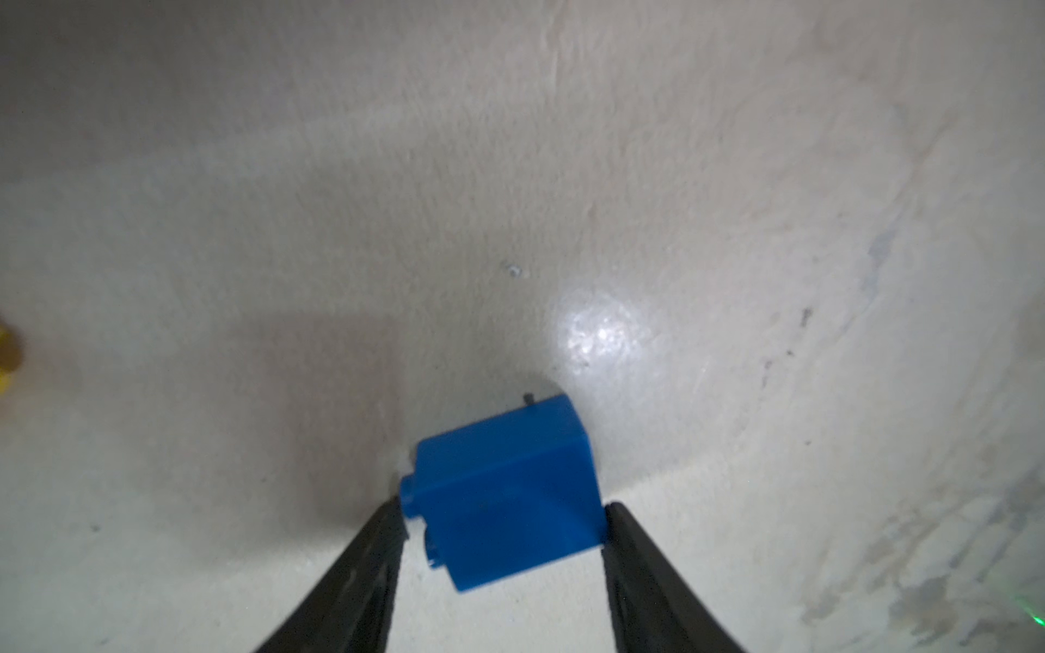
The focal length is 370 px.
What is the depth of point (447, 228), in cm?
7.3
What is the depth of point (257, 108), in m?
0.06
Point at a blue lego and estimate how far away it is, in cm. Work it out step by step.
Location: (502, 486)
Edges: (425, 521), (593, 465)
Size in the image = √((593 − 425)² + (521 − 465)²) = 177 px
True size ≈ 3.8 cm
Distance from the camera = focal length × true size ÷ size in the image = 370 × 3.8 ÷ 177 = 7.9 cm
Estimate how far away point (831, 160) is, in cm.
7.9
